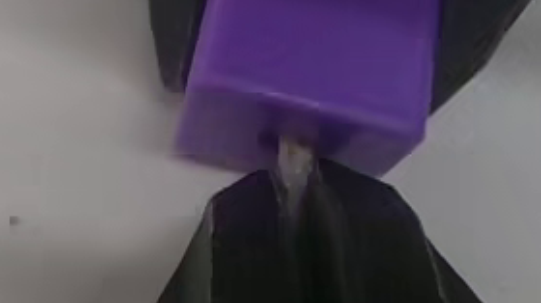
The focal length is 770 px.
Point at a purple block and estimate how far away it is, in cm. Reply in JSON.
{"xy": [317, 27], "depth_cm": 9.3}
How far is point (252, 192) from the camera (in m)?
0.086
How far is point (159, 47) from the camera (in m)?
0.104
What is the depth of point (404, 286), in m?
0.068
